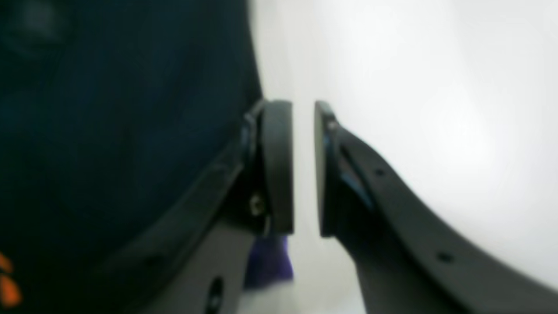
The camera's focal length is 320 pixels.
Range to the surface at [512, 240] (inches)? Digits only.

6.4

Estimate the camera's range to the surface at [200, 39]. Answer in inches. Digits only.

6.9

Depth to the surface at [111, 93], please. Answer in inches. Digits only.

6.8

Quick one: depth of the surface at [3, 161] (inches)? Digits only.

6.8

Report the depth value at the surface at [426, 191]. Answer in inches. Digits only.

6.7

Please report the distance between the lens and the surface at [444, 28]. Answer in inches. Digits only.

7.3

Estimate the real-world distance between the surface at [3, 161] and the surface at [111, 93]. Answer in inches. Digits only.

2.5

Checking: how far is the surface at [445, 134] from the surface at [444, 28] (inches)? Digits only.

2.6

